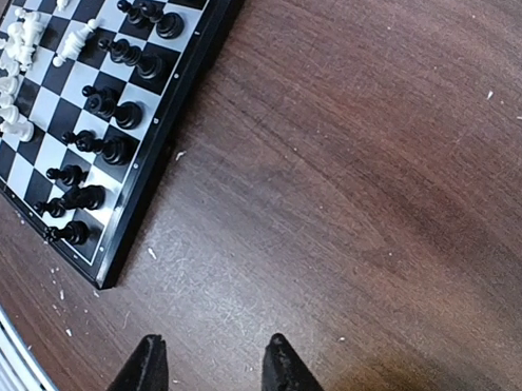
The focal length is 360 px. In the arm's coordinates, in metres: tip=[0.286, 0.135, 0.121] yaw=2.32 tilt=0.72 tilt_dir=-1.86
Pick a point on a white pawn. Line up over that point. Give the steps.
White pawn: pixel (23, 130)
Where the gripper would land: (293, 286)
Error right in the image ≈ -0.208 m
Error up in the image ≈ 0.114 m
Image right, in the arm's axes = (cos(yaw), sin(yaw)) = (cos(2.32), sin(2.32)) = (-0.681, 0.732)
Image up, in the arm's axes = (-sin(yaw), cos(yaw)) = (-0.732, -0.681)
Move = error right × image right + error up × image up = -0.208 × (-0.681, 0.732) + 0.114 × (-0.732, -0.681) = (0.058, -0.230) m
New position = tip + move = (0.286, 0.135) + (0.058, -0.230) = (0.344, -0.095) m
Length of the move = √(0.058² + (-0.230)²) = 0.237 m
Already lined up (within 0.02 m)? 0.237 ≥ 0.02, so no
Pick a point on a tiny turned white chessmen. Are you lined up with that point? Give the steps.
Tiny turned white chessmen: pixel (77, 39)
Where the gripper would land: (293, 286)
Error right in the image ≈ -0.152 m
Error up in the image ≈ 0.182 m
Image right, in the arm's axes = (cos(yaw), sin(yaw)) = (cos(2.32), sin(2.32)) = (-0.681, 0.732)
Image up, in the arm's axes = (-sin(yaw), cos(yaw)) = (-0.732, -0.681)
Move = error right × image right + error up × image up = -0.152 × (-0.681, 0.732) + 0.182 × (-0.732, -0.681) = (-0.030, -0.235) m
New position = tip + move = (0.286, 0.135) + (-0.030, -0.235) = (0.256, -0.100) m
Length of the move = √((-0.030)² + (-0.235)²) = 0.237 m
Lined up (within 0.02 m)? 0.237 ≥ 0.02, so no
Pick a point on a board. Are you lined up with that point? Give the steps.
Board: pixel (49, 98)
Where the gripper would land: (293, 286)
Error right in the image ≈ -0.187 m
Error up in the image ≈ 0.141 m
Image right, in the arm's axes = (cos(yaw), sin(yaw)) = (cos(2.32), sin(2.32)) = (-0.681, 0.732)
Image up, in the arm's axes = (-sin(yaw), cos(yaw)) = (-0.732, -0.681)
Move = error right × image right + error up × image up = -0.187 × (-0.681, 0.732) + 0.141 × (-0.732, -0.681) = (0.024, -0.233) m
New position = tip + move = (0.286, 0.135) + (0.024, -0.233) = (0.310, -0.098) m
Length of the move = √(0.024² + (-0.233)²) = 0.234 m
Lined up (within 0.02 m)? 0.234 ≥ 0.02, so no
